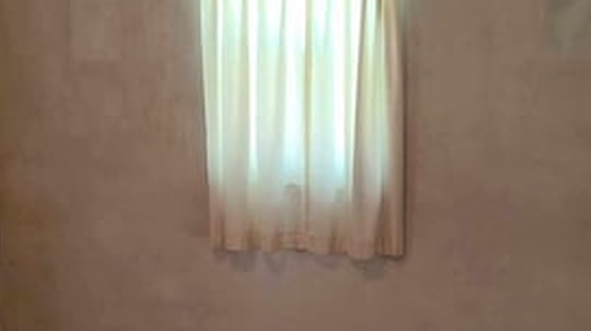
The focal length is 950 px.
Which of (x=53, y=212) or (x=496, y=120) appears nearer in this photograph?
(x=496, y=120)

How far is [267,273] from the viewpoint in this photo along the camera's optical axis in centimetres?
458

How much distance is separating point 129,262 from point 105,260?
0.14 metres

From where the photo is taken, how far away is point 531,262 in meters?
4.17

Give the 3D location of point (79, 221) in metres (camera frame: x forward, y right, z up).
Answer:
(4.84, -1.12, -0.29)

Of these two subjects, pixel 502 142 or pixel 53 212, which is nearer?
pixel 502 142

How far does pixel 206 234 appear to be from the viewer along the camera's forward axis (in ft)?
15.2

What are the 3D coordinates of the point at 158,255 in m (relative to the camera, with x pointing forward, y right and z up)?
(4.74, -0.69, -0.45)

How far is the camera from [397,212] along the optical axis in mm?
4249

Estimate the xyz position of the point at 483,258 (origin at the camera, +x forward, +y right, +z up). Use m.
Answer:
(4.23, 0.82, -0.41)

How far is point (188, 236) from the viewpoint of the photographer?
467 cm

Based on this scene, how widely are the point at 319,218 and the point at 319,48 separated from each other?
0.77 metres

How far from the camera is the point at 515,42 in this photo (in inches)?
160

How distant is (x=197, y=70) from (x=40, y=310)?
1.58 m

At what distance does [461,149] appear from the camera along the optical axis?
4.19 m

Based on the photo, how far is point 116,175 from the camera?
4744 millimetres

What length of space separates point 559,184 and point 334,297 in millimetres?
1138

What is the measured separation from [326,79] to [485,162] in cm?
78

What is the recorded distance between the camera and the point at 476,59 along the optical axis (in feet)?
13.5

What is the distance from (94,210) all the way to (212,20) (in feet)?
3.92
